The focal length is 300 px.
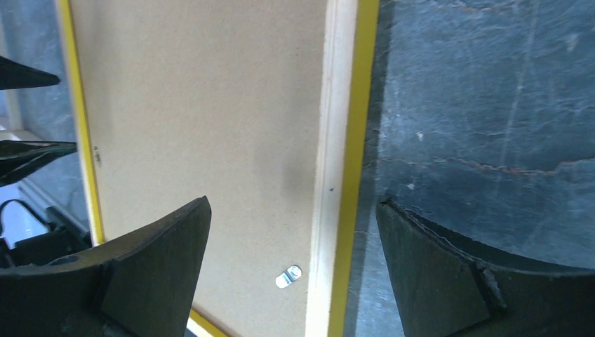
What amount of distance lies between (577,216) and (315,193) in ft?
0.35

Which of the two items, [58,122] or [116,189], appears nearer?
[116,189]

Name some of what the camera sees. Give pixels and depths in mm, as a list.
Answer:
- board [211,106]: 212 mm

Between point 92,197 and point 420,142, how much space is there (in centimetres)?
37.8

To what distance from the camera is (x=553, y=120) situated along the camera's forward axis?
0.11 meters

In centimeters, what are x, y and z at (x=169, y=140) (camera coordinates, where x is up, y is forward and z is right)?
(2.4, 25.0, -10.4)

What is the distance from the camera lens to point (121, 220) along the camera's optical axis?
1.105ft

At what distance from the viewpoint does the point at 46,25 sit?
0.38 m

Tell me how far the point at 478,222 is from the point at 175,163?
0.22m

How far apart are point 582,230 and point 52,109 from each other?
56.1cm

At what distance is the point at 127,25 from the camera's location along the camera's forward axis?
0.25 meters

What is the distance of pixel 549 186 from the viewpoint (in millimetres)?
112

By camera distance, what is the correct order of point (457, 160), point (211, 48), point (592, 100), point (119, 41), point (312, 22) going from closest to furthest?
point (592, 100) → point (457, 160) → point (312, 22) → point (211, 48) → point (119, 41)

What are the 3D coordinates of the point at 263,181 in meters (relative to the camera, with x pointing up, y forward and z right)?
(-0.008, 0.195, -0.021)

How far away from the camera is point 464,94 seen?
0.12m

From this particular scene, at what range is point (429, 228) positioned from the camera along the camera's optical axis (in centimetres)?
10.0

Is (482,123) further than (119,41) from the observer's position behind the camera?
No

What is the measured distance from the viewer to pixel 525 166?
115mm
